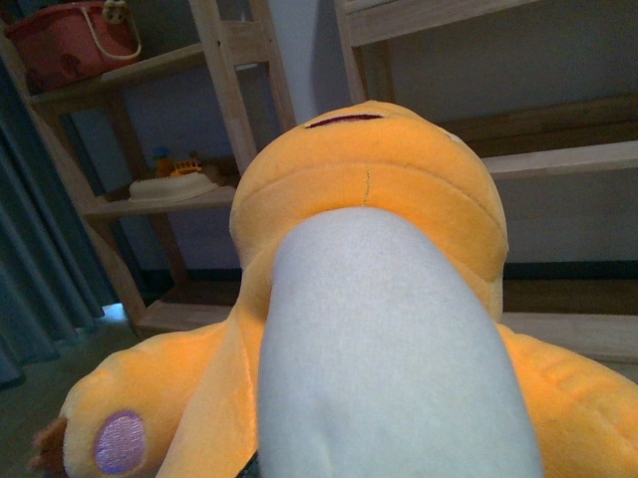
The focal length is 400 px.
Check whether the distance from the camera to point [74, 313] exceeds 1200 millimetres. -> yes
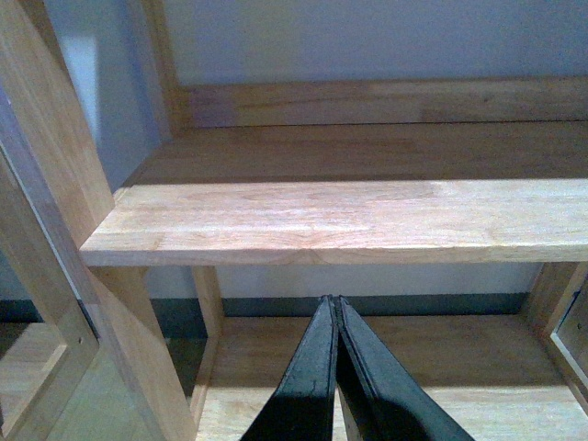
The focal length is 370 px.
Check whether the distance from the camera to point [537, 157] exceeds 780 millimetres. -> no
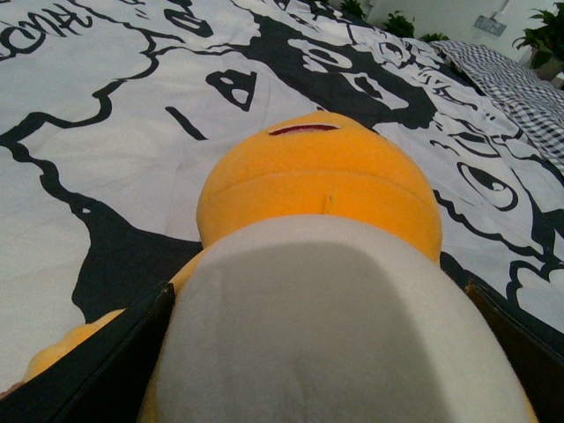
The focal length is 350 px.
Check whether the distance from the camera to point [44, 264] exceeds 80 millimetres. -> yes
